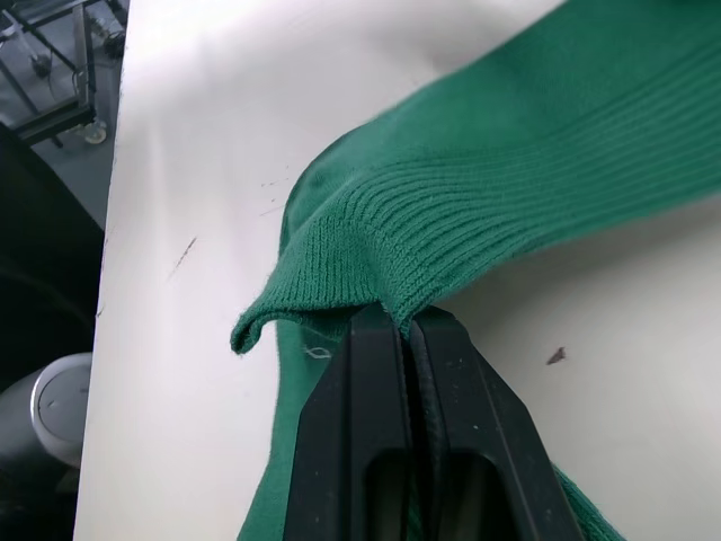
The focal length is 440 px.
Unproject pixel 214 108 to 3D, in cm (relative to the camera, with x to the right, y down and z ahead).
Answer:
(-8.0, -8.7, 24.1)

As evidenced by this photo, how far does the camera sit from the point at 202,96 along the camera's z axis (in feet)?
0.818

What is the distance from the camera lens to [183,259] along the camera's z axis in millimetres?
192

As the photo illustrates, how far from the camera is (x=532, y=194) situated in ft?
0.389

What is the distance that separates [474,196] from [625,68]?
6.6 cm

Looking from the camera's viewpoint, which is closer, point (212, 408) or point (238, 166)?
point (212, 408)

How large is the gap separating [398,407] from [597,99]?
0.385ft

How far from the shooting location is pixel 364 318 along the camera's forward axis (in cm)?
8.3

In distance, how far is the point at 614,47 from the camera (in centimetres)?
13.1

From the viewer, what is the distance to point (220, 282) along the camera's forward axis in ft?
0.596

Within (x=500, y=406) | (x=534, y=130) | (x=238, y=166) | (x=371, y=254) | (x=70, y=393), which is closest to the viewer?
(x=500, y=406)

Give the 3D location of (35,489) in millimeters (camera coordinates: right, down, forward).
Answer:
(-206, 140, 277)

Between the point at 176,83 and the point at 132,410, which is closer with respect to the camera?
the point at 132,410

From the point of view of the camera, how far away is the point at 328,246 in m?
0.103

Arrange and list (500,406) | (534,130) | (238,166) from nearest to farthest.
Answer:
(500,406)
(534,130)
(238,166)

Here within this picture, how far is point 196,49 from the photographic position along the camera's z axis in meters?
0.278

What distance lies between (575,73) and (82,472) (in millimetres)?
210

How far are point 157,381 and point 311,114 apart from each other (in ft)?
0.468

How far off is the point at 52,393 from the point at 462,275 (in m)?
0.313

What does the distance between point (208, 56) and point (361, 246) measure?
0.230m

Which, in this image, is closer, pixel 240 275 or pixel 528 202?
pixel 528 202

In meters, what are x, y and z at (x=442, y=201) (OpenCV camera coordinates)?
(0.019, -0.016, 0.105)

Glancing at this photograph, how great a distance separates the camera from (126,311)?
0.185 m
